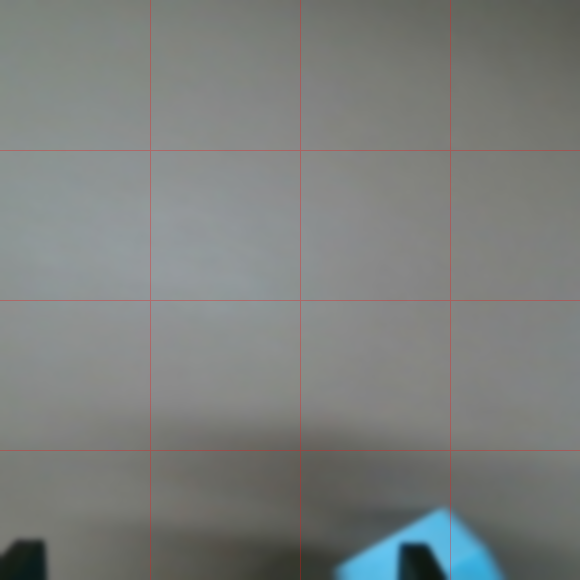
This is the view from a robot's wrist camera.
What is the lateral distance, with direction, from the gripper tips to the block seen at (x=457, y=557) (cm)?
The horizontal offset in the image from the tool tip to the block seen at (x=457, y=557) is 10.1 centimetres right.
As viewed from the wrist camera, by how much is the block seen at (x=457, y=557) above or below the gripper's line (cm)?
For the arm to point straight at the block seen at (x=457, y=557), its up/down shift in the gripper's own frame is 5.4 centimetres down.
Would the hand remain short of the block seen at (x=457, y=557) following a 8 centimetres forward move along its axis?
yes
